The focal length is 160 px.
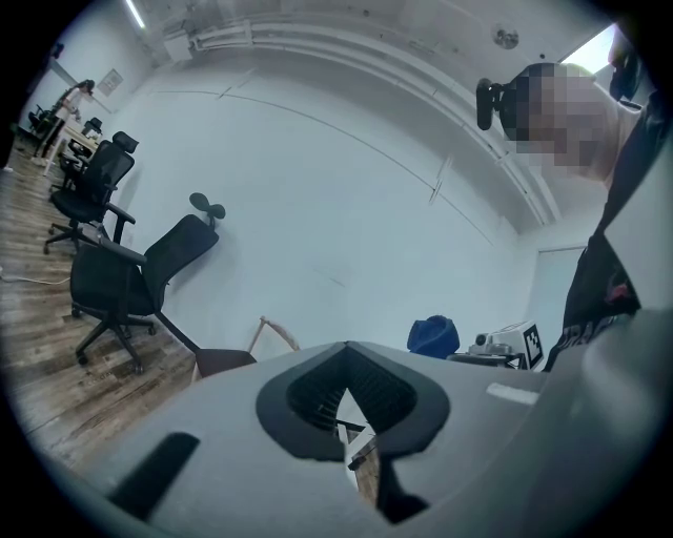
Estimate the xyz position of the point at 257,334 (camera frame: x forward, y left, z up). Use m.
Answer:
(0.861, 0.506, -0.414)

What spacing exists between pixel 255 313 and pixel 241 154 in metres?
1.249

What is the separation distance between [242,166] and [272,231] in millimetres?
629

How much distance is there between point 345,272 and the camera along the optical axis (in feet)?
3.460

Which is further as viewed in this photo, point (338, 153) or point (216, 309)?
point (338, 153)

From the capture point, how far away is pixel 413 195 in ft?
3.696

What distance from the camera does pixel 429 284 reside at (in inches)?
43.79

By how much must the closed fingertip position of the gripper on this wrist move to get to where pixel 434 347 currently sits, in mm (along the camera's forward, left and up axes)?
(33, -92, -32)

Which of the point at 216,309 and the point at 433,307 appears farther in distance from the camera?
the point at 433,307

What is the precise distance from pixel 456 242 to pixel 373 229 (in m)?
0.752

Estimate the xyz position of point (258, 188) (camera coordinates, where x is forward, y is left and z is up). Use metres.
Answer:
(1.014, 0.597, 0.574)

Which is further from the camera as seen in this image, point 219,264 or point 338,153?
point 338,153

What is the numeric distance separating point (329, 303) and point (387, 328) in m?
0.456

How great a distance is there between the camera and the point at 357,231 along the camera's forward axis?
1.072 meters

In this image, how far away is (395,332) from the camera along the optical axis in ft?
3.523

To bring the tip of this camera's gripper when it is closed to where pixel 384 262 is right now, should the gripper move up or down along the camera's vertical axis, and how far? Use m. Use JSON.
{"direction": "up", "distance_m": 0.088}

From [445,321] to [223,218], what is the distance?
1216 millimetres

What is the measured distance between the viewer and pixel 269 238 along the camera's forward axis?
101.2cm

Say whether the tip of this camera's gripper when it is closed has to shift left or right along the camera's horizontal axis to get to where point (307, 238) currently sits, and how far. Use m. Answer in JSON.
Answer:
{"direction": "left", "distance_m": 0.225}

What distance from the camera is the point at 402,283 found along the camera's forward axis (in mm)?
1091

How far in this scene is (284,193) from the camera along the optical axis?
103.2 cm

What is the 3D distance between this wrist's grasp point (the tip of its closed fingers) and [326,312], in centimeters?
96.1

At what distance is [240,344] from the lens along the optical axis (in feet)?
3.149

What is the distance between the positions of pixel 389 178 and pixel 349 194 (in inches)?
14.32

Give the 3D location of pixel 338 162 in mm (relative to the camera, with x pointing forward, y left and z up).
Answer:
(1077, 15, 798)
